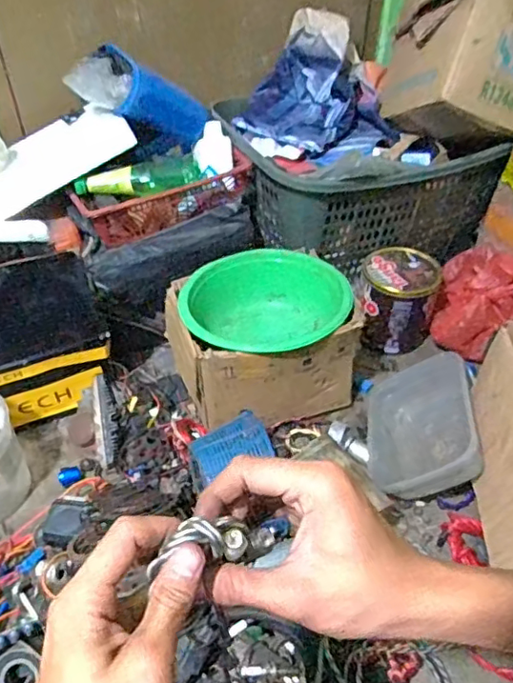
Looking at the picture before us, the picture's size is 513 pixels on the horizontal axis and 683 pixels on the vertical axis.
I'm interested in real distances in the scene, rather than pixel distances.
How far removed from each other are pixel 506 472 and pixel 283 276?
0.490 meters

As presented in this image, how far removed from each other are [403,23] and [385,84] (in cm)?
10.7

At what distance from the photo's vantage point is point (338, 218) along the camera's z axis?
3.462 feet

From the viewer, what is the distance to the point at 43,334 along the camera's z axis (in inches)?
35.02

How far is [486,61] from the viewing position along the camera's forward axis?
1.007 meters

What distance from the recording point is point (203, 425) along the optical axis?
0.990m

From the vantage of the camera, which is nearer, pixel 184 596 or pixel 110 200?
pixel 184 596

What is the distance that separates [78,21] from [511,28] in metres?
0.746

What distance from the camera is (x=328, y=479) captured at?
27.9 centimetres

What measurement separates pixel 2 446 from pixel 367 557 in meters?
0.705

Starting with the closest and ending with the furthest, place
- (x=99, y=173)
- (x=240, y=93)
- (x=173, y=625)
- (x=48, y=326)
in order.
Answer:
(x=173, y=625) < (x=48, y=326) < (x=99, y=173) < (x=240, y=93)

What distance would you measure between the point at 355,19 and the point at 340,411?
0.896 m

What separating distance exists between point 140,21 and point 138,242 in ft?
1.394

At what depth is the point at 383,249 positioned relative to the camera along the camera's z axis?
1.150m

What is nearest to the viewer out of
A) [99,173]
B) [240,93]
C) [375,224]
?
[99,173]

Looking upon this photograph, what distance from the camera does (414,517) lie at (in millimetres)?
884

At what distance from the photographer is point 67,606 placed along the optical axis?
238 mm

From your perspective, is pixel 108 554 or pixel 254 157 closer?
pixel 108 554

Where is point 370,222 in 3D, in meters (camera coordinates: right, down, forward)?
(0.216, -0.226, 1.107)

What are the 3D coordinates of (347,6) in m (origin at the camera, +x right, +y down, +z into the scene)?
(0.195, -0.726, 1.283)

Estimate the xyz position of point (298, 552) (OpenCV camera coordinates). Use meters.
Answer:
(0.021, 0.106, 0.279)

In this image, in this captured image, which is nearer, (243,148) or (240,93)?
(243,148)

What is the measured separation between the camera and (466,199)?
117.1cm
